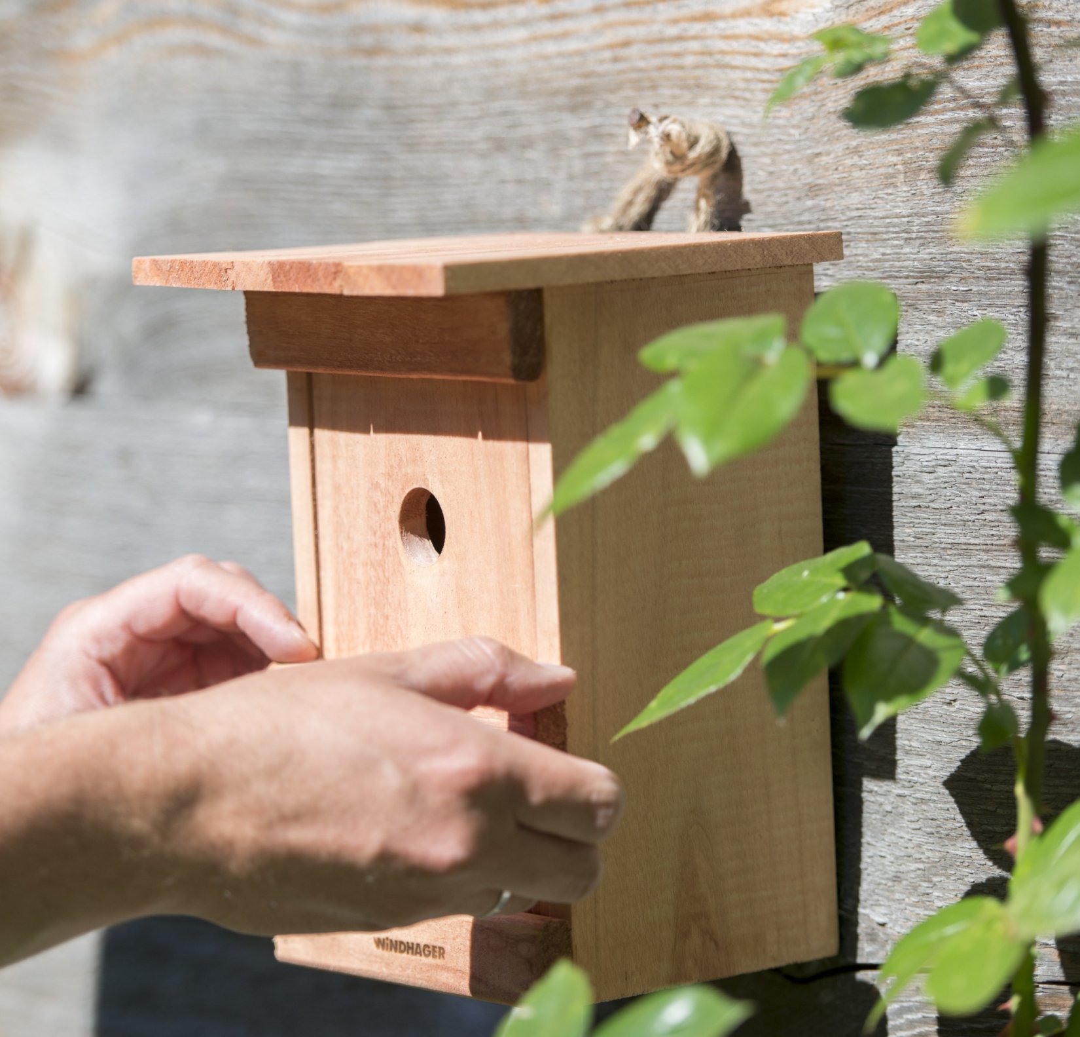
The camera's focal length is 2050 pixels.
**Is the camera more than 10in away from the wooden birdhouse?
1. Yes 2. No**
1

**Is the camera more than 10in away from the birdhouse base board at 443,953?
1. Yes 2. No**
1

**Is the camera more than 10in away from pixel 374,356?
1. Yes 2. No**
1

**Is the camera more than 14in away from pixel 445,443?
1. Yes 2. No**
1

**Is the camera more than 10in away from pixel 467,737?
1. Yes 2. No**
1

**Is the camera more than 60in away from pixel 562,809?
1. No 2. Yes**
1

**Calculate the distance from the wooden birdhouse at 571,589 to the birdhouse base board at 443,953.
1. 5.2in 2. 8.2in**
1

